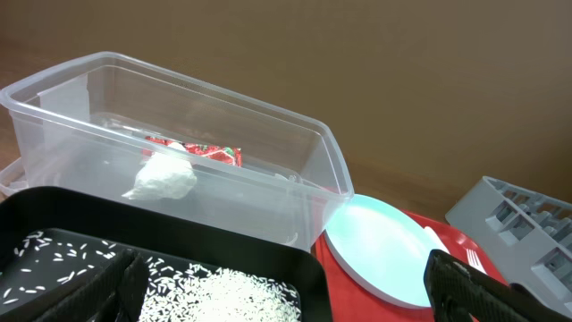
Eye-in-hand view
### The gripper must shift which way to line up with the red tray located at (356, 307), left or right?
Right.

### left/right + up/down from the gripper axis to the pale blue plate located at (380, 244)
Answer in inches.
Right: 5.0 inches / down: 8.0 inches.

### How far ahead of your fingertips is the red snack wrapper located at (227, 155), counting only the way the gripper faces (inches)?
12.2 inches.

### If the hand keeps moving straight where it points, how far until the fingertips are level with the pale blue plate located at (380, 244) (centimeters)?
23.5 centimeters.

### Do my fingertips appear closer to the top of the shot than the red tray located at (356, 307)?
Yes.

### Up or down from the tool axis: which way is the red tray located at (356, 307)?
Down.

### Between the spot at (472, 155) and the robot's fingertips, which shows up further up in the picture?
The spot at (472, 155).

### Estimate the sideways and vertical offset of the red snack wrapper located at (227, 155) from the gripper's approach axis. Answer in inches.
Left: 3.4 inches / down: 4.1 inches.

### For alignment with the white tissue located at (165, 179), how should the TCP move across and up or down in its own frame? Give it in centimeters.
Left: 10.7 centimeters / down: 5.5 centimeters.

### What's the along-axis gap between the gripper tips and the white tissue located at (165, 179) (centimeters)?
15.3 centimeters.

